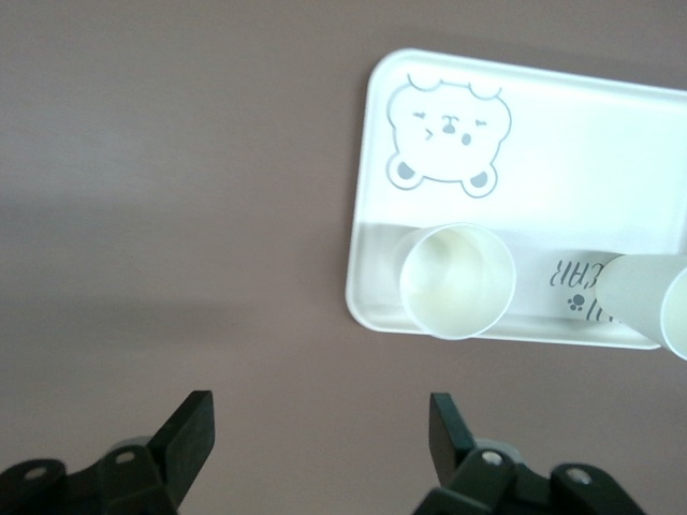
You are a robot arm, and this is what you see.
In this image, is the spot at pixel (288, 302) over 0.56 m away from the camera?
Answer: No
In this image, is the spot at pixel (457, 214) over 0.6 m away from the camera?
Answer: No
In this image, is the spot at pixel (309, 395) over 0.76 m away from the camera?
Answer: No
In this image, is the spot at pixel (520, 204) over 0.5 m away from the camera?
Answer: No
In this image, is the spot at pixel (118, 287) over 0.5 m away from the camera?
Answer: No
